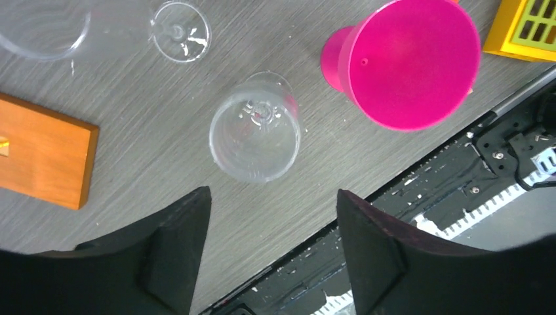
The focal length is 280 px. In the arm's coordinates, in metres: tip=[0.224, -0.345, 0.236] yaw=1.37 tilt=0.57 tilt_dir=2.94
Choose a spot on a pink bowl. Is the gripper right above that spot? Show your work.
Pink bowl: pixel (400, 60)
Spot straight below the gripper: (272, 170)
Gap right in the image ≈ 0.103 m
Gap up in the image ≈ 0.070 m
Image right, in the arm's axes = (cos(yaw), sin(yaw)) = (cos(1.37), sin(1.37)) = (0.199, 0.980)
Image up, in the arm's axes = (-sin(yaw), cos(yaw)) = (-0.980, 0.199)
Move = gap right · image right + gap up · image up = 0.103 · (0.199, 0.980) + 0.070 · (-0.980, 0.199) = (-0.048, 0.115) m
New position = tip + move = (0.224, -0.345) + (-0.048, 0.115) = (0.176, -0.230) m
Distance to move = √((-0.048)² + 0.115²) = 0.125 m
Lined up (within 0.02 m)? 0.125 ≥ 0.02, so no
